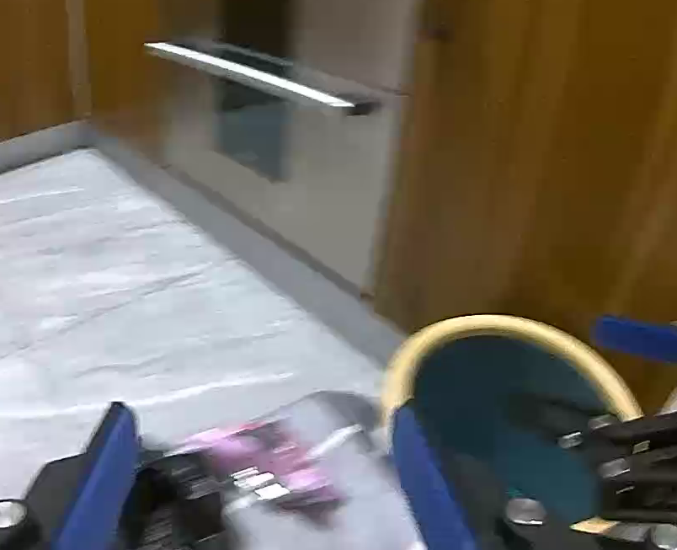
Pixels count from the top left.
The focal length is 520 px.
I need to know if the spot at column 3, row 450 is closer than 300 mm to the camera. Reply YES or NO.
NO.
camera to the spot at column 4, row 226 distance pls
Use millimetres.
1012 mm.
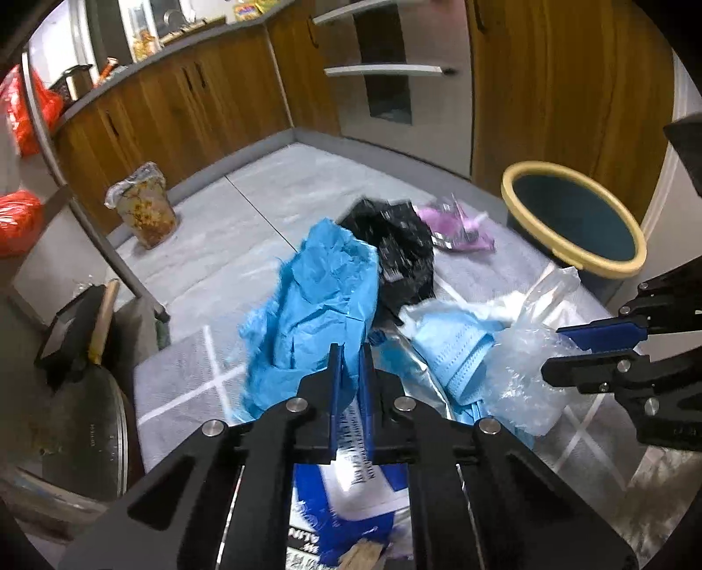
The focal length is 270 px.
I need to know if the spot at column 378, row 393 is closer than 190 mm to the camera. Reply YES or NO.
YES.
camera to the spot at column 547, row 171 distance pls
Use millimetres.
343 mm.
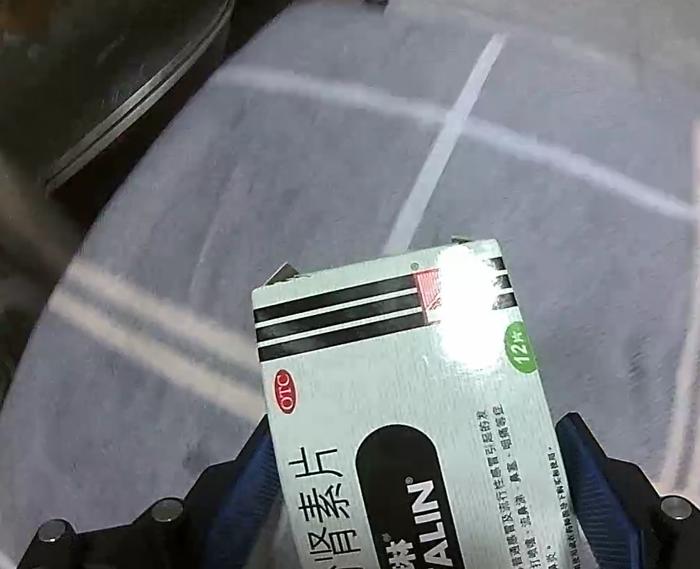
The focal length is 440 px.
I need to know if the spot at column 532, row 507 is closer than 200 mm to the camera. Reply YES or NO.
YES.
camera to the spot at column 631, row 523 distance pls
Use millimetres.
60 mm.
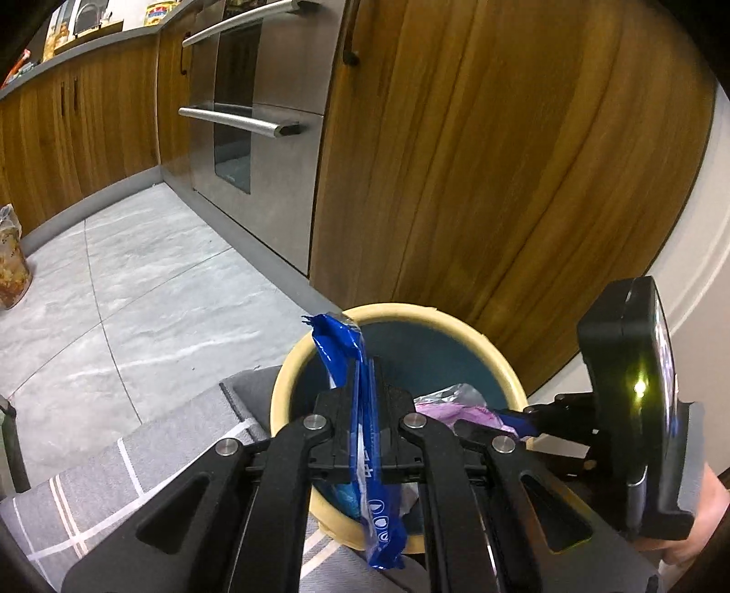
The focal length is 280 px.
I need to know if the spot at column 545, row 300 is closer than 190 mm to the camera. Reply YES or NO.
NO.
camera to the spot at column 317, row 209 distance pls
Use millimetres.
437 mm.
